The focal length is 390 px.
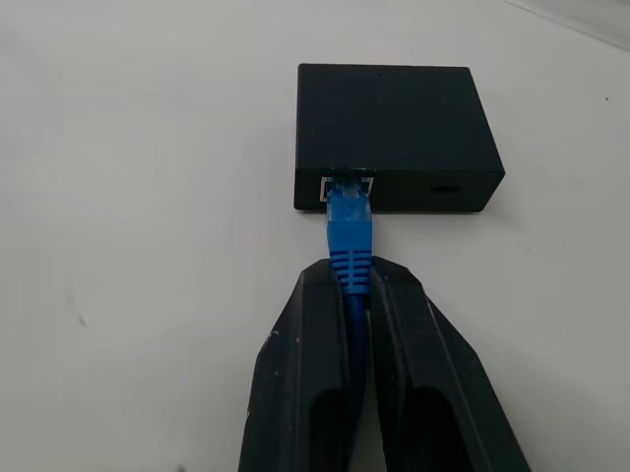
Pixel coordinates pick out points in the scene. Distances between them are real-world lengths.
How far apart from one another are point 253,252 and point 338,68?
2.35 inches

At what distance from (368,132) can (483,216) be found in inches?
1.76

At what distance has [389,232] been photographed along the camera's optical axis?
11.5 centimetres

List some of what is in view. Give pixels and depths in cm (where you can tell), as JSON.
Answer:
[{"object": "small black box", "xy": [394, 134], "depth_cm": 10.2}, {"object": "blue Ethernet cable", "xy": [350, 228]}]

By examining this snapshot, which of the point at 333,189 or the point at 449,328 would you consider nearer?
the point at 449,328

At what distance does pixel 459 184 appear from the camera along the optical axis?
102 mm

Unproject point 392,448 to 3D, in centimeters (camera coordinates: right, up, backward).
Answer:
(1.5, -3.7, -6.8)

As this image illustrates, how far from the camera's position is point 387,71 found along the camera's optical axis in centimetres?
11.4

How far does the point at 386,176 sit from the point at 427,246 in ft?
0.089

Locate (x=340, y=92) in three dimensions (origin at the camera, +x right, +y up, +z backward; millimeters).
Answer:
(9, 40, -110)

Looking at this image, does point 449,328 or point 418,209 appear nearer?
point 449,328

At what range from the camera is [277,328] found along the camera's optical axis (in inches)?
2.75

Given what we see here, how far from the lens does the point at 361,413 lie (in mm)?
83

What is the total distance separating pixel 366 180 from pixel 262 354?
0.053m

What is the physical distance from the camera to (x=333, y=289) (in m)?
0.074

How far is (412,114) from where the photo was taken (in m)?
0.106

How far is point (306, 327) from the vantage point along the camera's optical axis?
0.215ft
